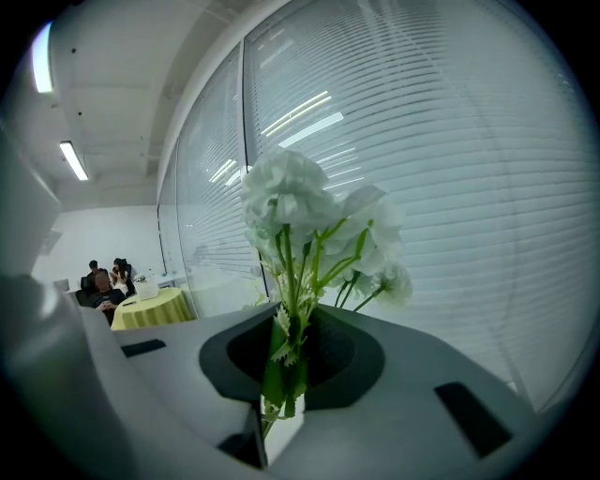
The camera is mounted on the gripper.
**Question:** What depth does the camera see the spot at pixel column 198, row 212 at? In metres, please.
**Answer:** The spot at pixel column 198, row 212 sits about 0.687 m away.

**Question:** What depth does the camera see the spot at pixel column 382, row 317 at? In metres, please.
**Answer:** The spot at pixel column 382, row 317 sits about 0.241 m away.

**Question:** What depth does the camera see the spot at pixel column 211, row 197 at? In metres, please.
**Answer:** The spot at pixel column 211, row 197 sits about 0.569 m away.

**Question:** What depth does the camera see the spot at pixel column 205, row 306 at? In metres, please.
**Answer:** The spot at pixel column 205, row 306 sits about 0.852 m away.

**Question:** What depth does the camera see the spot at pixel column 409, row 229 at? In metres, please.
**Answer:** The spot at pixel column 409, row 229 sits about 0.207 m away.

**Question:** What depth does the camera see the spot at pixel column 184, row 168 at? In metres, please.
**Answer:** The spot at pixel column 184, row 168 sits about 0.859 m away.

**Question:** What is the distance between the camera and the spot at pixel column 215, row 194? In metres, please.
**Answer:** I'd say 0.543 m.

